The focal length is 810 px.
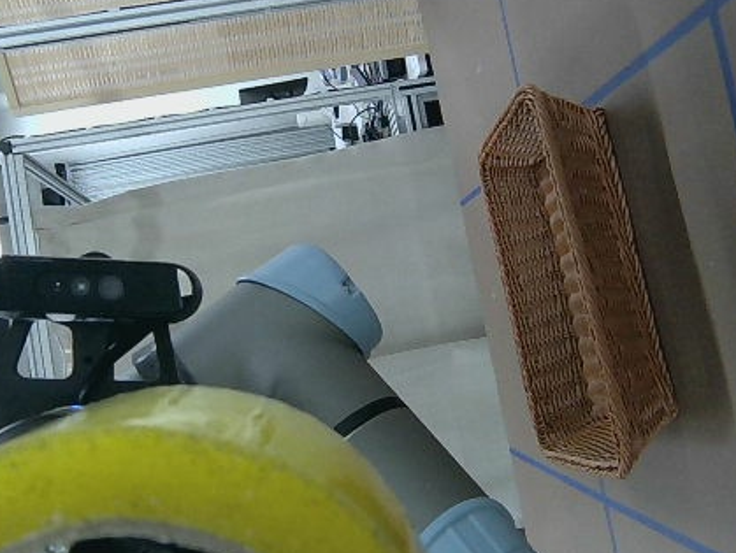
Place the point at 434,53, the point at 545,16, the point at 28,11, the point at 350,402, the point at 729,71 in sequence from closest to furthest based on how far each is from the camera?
1. the point at 350,402
2. the point at 729,71
3. the point at 545,16
4. the point at 434,53
5. the point at 28,11

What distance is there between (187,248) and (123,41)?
47.7 cm

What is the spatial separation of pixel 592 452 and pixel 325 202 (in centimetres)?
119.2

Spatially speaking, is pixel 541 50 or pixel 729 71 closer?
pixel 729 71

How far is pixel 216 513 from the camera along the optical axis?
102mm

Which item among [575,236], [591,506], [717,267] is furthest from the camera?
[591,506]

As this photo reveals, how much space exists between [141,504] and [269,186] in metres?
1.784

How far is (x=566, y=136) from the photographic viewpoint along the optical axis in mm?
690

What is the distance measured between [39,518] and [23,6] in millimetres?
1830

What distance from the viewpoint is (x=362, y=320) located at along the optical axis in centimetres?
45.5

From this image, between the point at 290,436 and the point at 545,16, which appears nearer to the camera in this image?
the point at 290,436

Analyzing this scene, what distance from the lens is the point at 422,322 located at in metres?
1.821

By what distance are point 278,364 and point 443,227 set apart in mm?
1440

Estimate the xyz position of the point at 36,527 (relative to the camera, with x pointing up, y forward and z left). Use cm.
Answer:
(-3.2, 10.3, 4.2)

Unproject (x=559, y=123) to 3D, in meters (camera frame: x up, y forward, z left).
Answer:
(0.130, 0.690, -0.162)

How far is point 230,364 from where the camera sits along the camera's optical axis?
42.6cm

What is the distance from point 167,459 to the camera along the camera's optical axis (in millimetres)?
101

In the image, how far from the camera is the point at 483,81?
3.490 feet

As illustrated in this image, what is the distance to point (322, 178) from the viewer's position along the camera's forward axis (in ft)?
6.095

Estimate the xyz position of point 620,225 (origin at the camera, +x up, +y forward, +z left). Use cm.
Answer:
(4.4, 69.9, -21.5)

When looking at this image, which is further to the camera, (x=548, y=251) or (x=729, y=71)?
(x=548, y=251)

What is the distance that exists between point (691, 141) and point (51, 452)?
1.871 feet

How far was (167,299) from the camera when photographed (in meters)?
0.326
